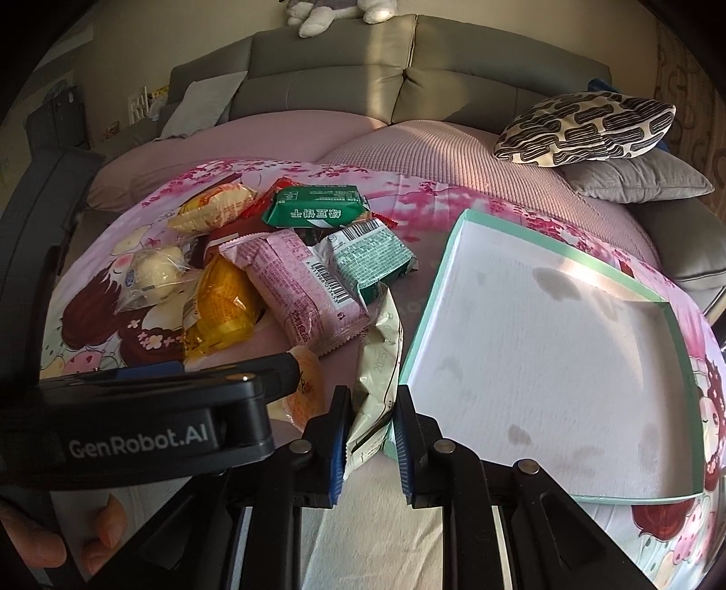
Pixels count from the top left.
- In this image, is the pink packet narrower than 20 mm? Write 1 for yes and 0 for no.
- 0
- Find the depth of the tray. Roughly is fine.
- 181 mm
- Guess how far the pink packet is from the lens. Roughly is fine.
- 166 mm
